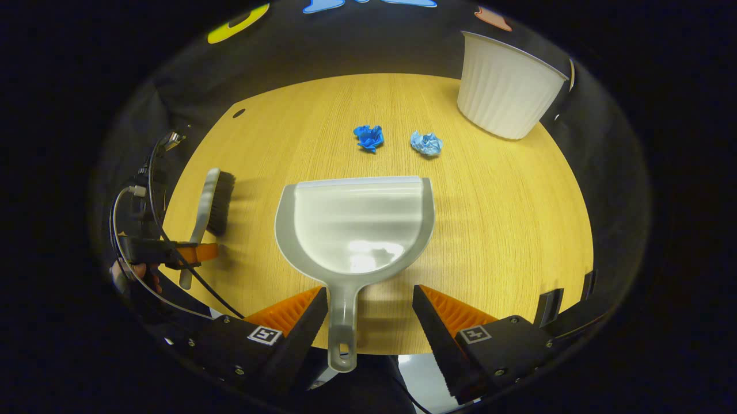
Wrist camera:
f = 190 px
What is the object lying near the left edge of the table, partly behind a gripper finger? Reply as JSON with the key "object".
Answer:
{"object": "small brush"}
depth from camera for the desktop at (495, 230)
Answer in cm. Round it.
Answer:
22cm
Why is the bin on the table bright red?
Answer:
It isn't red; it's white.
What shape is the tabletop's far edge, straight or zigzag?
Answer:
Roughly straight, slightly curved by the lens.
